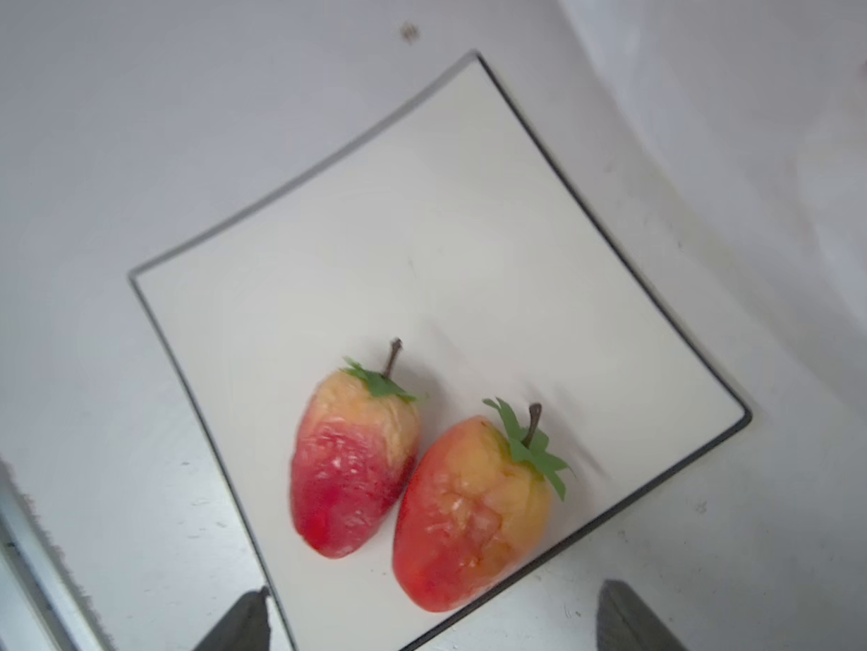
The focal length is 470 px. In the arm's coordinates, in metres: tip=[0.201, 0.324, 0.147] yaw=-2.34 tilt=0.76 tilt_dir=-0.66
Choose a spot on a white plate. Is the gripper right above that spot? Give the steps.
White plate: at (388, 258)
Where the gripper would land: (414, 552)
Gap right in the picture ≈ -0.013 m
Gap up in the picture ≈ 0.131 m
Picture right, in the arm's axes = (cos(yaw), sin(yaw)) = (cos(-2.34), sin(-2.34)) = (-0.696, -0.718)
Picture up, in the arm's axes = (-sin(yaw), cos(yaw)) = (0.718, -0.696)
Move = gap right × picture right + gap up × picture up = -0.013 × (-0.696, -0.718) + 0.131 × (0.718, -0.696) = (0.103, -0.082) m
Target = tip + move = (0.201, 0.324) + (0.103, -0.082) = (0.304, 0.242) m
Distance to move = √(0.103² + (-0.082)²) = 0.132 m
Lined up (within 0.02 m)? 0.132 ≥ 0.02, so no
